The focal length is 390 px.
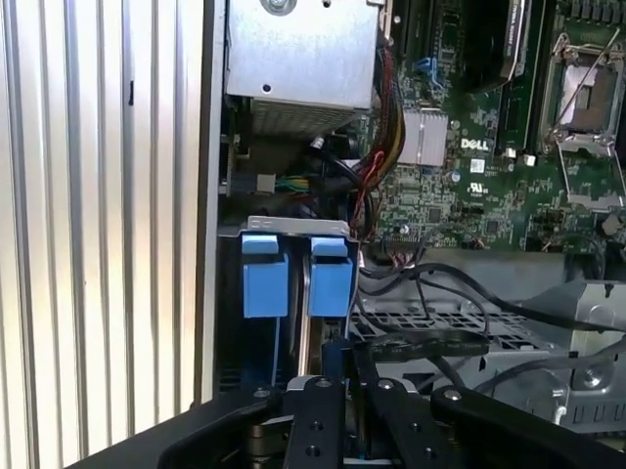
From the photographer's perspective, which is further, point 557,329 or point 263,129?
point 557,329

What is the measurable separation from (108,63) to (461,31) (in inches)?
11.10

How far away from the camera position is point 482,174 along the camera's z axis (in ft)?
1.12

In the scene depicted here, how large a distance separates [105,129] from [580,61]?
1.333ft

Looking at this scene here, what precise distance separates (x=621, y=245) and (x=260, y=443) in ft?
1.41

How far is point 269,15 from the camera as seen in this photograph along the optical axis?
0.15 metres

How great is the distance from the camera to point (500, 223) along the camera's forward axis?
35.3 centimetres

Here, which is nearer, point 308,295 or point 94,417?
point 308,295

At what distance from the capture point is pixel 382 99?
0.25 metres

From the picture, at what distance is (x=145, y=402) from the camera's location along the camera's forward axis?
33.1 cm

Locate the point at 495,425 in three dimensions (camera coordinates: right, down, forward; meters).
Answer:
(0.039, 0.040, 0.082)

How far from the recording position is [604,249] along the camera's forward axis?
1.235 ft

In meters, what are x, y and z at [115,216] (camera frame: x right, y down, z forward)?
(-0.157, -0.019, 0.307)

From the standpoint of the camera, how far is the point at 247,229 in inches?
6.99

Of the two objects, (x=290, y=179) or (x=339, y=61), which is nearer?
(x=339, y=61)

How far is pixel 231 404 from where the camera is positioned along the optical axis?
0.307 feet

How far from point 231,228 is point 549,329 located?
267 millimetres

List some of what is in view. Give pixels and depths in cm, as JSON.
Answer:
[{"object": "blue-framed disk", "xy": [330, 282], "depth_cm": 18.7}]
